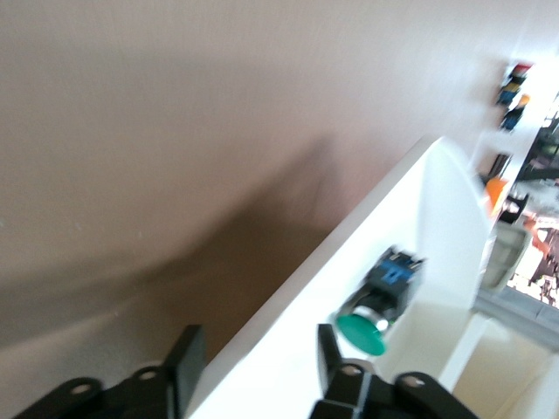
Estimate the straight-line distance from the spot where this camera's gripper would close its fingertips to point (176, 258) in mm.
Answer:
83

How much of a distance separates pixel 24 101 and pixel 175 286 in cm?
13.4

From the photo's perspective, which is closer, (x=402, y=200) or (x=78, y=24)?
(x=78, y=24)

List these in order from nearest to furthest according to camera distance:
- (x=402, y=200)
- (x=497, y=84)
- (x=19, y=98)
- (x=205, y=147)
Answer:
(x=19, y=98) < (x=205, y=147) < (x=402, y=200) < (x=497, y=84)

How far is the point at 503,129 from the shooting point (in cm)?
79.0

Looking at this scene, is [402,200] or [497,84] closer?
[402,200]

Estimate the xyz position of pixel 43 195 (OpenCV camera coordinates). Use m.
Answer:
(-0.104, -0.008, 0.146)

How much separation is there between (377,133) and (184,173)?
0.22 metres

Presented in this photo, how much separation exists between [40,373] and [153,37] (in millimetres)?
180

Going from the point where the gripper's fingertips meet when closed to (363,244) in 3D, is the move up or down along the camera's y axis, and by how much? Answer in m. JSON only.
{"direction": "up", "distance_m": 0.040}

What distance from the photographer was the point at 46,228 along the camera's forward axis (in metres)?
0.15

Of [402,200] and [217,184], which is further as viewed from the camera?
[402,200]

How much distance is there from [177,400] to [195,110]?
139 millimetres

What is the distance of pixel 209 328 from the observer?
0.873ft

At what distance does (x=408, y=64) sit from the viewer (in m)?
0.33

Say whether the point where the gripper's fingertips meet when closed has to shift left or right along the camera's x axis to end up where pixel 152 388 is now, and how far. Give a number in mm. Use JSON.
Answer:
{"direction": "left", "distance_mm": 31}

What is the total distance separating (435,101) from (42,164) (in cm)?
42.0

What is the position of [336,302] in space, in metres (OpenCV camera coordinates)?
(0.039, 0.064, 0.243)

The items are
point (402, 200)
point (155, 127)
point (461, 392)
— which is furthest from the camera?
point (461, 392)

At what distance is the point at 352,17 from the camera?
24.5 centimetres

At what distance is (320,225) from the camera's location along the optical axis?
1.084ft

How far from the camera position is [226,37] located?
17.9 cm

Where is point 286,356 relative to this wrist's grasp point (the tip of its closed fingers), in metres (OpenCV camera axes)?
(0.013, 0.031, 0.055)

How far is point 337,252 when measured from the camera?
19.1 centimetres

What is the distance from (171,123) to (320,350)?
5.19 inches

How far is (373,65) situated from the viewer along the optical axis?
0.29 meters

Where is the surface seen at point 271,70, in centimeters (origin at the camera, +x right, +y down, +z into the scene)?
(-0.7, -8.9, 21.0)
